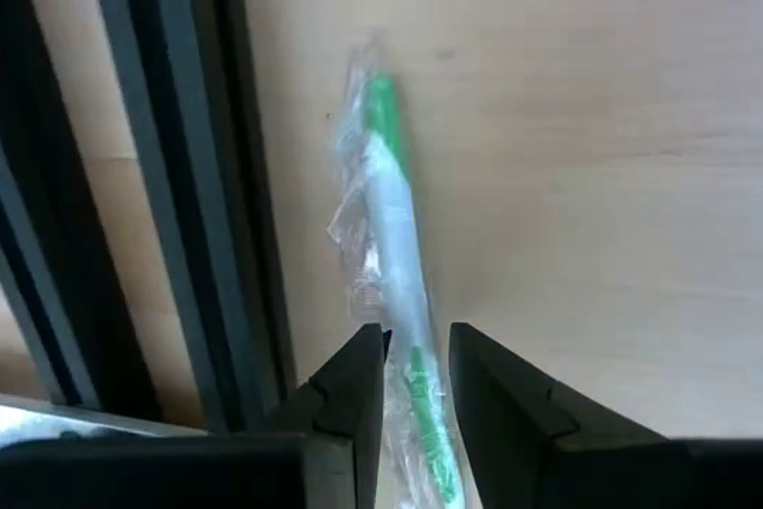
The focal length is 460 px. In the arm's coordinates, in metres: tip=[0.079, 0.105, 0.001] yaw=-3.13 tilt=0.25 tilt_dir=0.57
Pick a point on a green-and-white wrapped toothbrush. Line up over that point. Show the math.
Green-and-white wrapped toothbrush: at (392, 225)
Going straight down, the gripper lands at: (412, 335)
Offset right in the picture: about -0.006 m
Offset up in the picture: about 0.027 m
Picture right, in the arm's axes = (cos(yaw), sin(yaw)) = (cos(-3.13), sin(-3.13)) = (-1.000, -0.012)
Picture up, in the arm's axes = (-sin(yaw), cos(yaw)) = (0.012, -1.000)
Move = offset right * picture right + offset up * picture up = -0.006 * (-1.000, -0.012) + 0.027 * (0.012, -1.000) = (0.006, -0.027) m
Target = tip + move = (0.079, 0.105) + (0.006, -0.027) = (0.085, 0.078) m
Length of the move = sqrt(0.006^2 + (-0.027)^2) = 0.028 m
Lined up before the move (within 0.02 m)? 0.028 >= 0.02, so no
